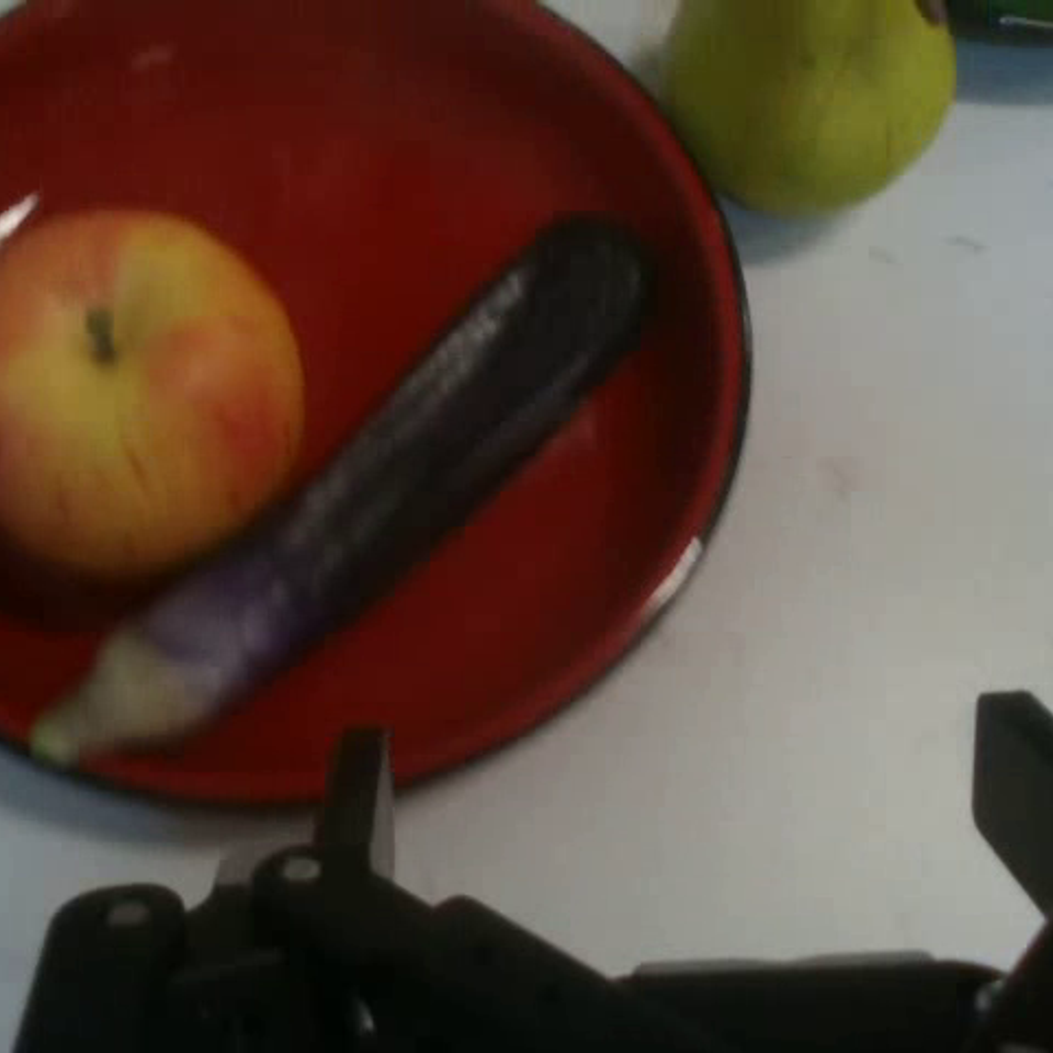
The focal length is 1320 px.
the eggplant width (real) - 3 cm
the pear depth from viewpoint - 34 cm
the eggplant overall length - 19 cm
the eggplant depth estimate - 32 cm
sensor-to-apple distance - 29 cm
